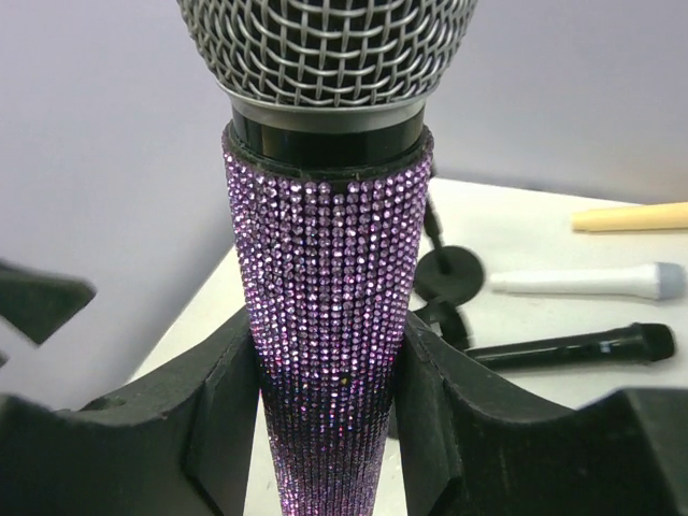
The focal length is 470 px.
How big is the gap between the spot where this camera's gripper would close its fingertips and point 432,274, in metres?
0.600

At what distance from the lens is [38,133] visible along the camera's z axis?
685 millimetres

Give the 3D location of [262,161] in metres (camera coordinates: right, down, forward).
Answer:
(-0.014, -0.016, 0.080)

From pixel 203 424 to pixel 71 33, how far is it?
816 millimetres

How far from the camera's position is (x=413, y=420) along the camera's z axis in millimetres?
105

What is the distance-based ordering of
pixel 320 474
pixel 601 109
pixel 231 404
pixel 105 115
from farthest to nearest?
pixel 105 115, pixel 601 109, pixel 320 474, pixel 231 404

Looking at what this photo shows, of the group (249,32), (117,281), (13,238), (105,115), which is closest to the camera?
(249,32)

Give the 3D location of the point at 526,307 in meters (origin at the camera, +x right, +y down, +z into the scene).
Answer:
(0.256, 0.070, 0.659)

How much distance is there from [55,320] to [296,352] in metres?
0.267

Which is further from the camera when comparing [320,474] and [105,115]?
[105,115]

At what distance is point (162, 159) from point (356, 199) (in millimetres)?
867

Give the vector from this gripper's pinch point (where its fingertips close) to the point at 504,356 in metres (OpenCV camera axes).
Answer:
(0.210, 0.107, 0.447)

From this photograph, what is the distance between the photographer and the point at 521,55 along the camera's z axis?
0.619 meters

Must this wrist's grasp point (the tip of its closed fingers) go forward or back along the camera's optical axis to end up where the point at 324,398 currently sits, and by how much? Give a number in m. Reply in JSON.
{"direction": "back", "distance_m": 0.036}

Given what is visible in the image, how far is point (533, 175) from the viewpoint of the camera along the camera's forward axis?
772 mm

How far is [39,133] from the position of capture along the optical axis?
68.6 centimetres

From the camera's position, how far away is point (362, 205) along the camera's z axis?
0.267 feet

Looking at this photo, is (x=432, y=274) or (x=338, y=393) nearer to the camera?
(x=338, y=393)

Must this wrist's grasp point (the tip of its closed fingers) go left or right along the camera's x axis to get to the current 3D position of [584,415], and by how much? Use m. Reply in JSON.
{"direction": "right", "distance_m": 0.026}

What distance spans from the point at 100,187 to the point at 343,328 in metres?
0.805

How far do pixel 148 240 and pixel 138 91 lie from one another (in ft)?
0.867

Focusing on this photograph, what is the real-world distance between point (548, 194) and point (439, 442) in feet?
2.535

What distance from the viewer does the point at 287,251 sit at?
8.7 cm

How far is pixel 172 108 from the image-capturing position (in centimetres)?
85.1

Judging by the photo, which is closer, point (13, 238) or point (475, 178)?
point (13, 238)

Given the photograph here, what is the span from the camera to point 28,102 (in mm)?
666

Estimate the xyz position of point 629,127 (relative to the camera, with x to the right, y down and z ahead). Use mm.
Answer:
(381, -174, 623)
